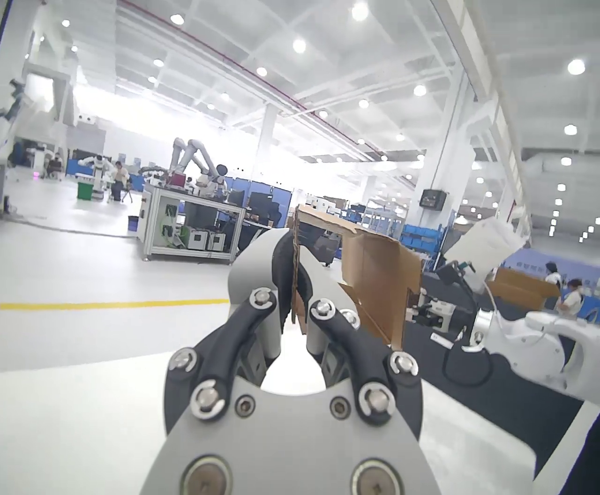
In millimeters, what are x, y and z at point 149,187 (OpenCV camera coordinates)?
(-1824, -808, 2794)

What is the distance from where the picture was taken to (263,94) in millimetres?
6859

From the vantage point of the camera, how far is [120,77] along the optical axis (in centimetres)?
646.8

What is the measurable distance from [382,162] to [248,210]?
21.675 feet

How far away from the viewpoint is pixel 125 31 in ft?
18.208

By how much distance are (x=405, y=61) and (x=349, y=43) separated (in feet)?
4.823

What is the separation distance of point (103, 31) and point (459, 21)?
337.76 inches

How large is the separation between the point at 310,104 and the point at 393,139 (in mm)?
3080

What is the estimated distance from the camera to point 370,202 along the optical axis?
311.34 inches

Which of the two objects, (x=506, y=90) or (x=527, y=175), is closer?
(x=506, y=90)

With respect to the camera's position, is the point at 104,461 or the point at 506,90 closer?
the point at 104,461

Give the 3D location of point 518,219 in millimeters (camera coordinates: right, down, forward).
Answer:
(6939, -971, 6471)

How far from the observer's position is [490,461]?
0.364 m

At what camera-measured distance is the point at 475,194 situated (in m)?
6.833

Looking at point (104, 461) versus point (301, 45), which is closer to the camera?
point (104, 461)

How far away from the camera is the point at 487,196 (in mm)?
6745

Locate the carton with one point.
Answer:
(375, 276)

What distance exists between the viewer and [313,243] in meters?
4.353
